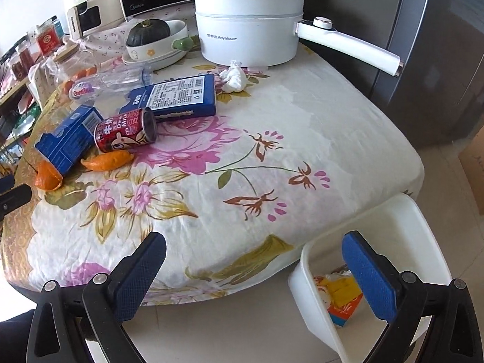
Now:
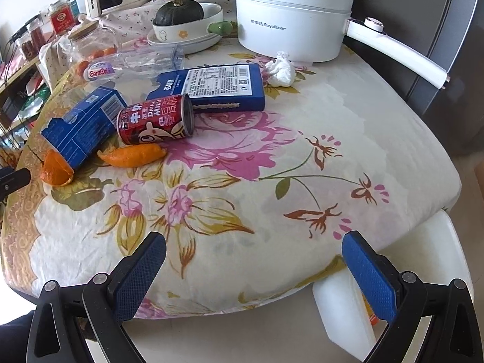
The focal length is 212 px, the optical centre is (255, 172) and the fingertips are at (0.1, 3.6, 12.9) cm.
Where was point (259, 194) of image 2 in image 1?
[204, 185]
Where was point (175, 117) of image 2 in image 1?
[137, 127]
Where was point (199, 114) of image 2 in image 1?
[161, 123]
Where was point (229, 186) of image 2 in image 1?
[180, 180]
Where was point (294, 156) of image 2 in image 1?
[238, 152]
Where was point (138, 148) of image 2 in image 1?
[111, 154]
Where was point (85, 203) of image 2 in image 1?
[72, 202]
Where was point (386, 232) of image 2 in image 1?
[325, 214]
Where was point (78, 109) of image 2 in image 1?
[64, 125]
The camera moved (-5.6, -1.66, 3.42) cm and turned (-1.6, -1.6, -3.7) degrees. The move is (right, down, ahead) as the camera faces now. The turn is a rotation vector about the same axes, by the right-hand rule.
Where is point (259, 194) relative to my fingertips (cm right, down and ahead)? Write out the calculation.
Same point in image 1: (204, 185)
Lens distortion: small
With the camera's turn undone = (204, 185) rotated by (1.6, 1.6, 3.7) degrees = (210, 176)
Disparity in x = 210 - 259 = -49 px
Pixels from centre = 210 - 255 = -45 px
Depth = (focal length * move right - pixels from centre * move ahead) / disparity = (212 * (-5.6) - (-45) * 3.42) / (-49) = (-1187.2 - (-153.9)) / (-49) = -1033.3 / (-49) = 21.1 cm
Right of the camera = (x - centre x) * depth / focal length = (259 - 255) * 21.1 / 212 = 0.4 cm
Down from the camera = (y - centre y) * depth / focal length = (194 - 172) * 21.1 / 212 = 2.2 cm
Offset = (right, down, depth) - fingertips = (0.4, 2.2, 21.1) - (0.1, 3.6, 12.9) = (0.3, -1.4, 8.2) cm
If I closed now, would that point be between the fingertips? no
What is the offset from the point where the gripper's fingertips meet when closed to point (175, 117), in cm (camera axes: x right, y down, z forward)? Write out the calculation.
Same point in image 1: (137, 127)
Lens distortion: too large to triangulate
Depth by eye ~ 20.5 cm
Right of the camera ~ -8.4 cm
Down from the camera ~ -5.8 cm
Offset = (right, down, depth) - fingertips = (-8.4, -5.8, 20.5) - (0.1, 3.6, 12.9) = (-8.5, -9.4, 7.6) cm
If I closed now, would that point be between the fingertips? no
